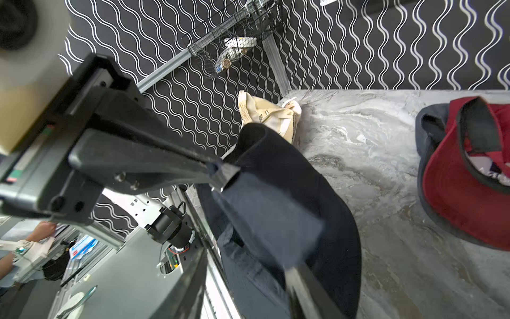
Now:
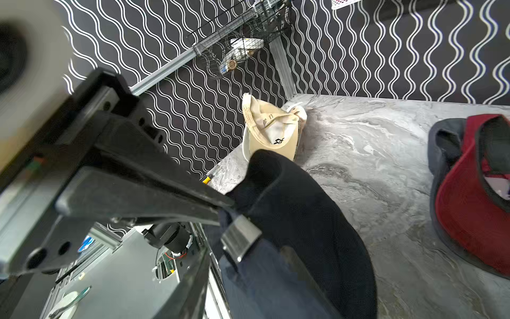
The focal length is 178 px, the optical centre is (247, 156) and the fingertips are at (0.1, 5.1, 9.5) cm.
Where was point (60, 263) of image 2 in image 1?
[77, 219]
